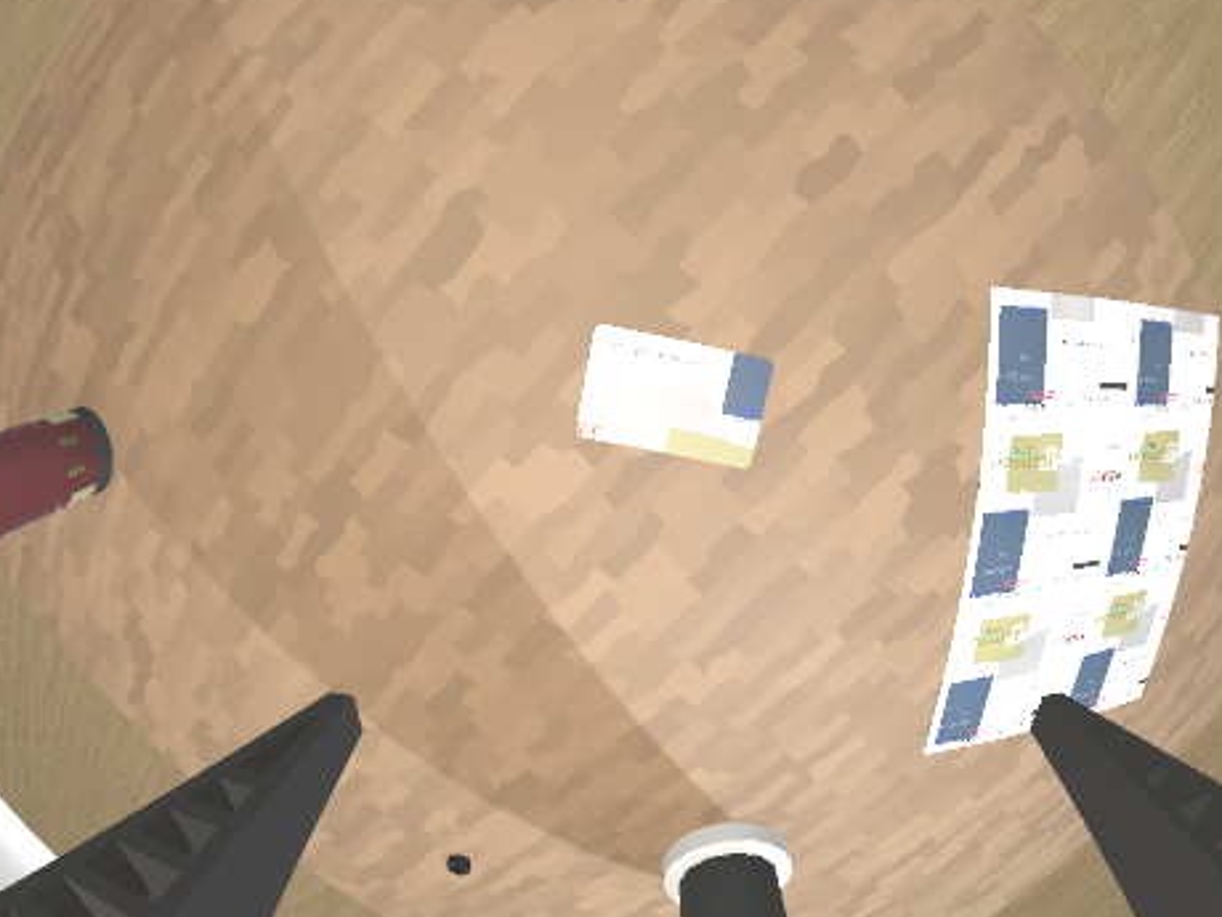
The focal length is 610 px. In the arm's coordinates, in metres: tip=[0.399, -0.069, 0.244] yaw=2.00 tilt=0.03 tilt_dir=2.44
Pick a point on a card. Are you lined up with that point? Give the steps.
Card: pixel (673, 397)
Going straight down, the gripper lands at: (659, 424)
Error right in the picture ≈ 0.006 m
Error up in the picture ≈ 0.014 m
Picture right, in the arm's axes = (cos(yaw), sin(yaw)) = (cos(2.00), sin(2.00)) = (-0.416, 0.909)
Picture up, in the arm's axes = (-sin(yaw), cos(yaw)) = (-0.909, -0.416)
Move = error right * picture right + error up * picture up = 0.006 * (-0.416, 0.909) + 0.014 * (-0.909, -0.416) = (-0.015, 0.000) m
New position = tip + move = (0.399, -0.069) + (-0.015, 0.000) = (0.384, -0.069) m
Distance to move = sqrt((-0.015)^2 + 0.000^2) = 0.015 m
Lined up (within 0.02 m)? 0.015 < 0.02, so yes
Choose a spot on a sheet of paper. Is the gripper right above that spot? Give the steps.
Sheet of paper: pixel (1077, 506)
Going straight down, the gripper lands at: (659, 424)
Error right in the picture ≈ 0.257 m
Error up in the picture ≈ -0.043 m
Picture right, in the arm's axes = (cos(yaw), sin(yaw)) = (cos(2.00), sin(2.00)) = (-0.416, 0.909)
Picture up, in the arm's axes = (-sin(yaw), cos(yaw)) = (-0.909, -0.416)
Move = error right * picture right + error up * picture up = 0.257 * (-0.416, 0.909) + (-0.043) * (-0.909, -0.416) = (-0.068, 0.252) m
New position = tip + move = (0.399, -0.069) + (-0.068, 0.252) = (0.331, 0.183) m
Distance to move = sqrt((-0.068)^2 + 0.252^2) = 0.261 m
Lined up (within 0.02 m)? 0.261 >= 0.02, so no
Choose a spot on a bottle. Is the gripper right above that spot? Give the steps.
Bottle: pixel (1, 482)
Going straight down, the gripper lands at: (659, 424)
Error right in the picture ≈ -0.352 m
Error up in the picture ≈ -0.015 m
Picture right, in the arm's axes = (cos(yaw), sin(yaw)) = (cos(2.00), sin(2.00)) = (-0.416, 0.909)
Picture up, in the arm's axes = (-sin(yaw), cos(yaw)) = (-0.909, -0.416)
Move = error right * picture right + error up * picture up = -0.352 * (-0.416, 0.909) + (-0.015) * (-0.909, -0.416) = (0.160, -0.314) m
New position = tip + move = (0.399, -0.069) + (0.160, -0.314) = (0.559, -0.383) m
Distance to move = sqrt(0.160^2 + (-0.314)^2) = 0.352 m
Lined up (within 0.02 m)? 0.352 >= 0.02, so no
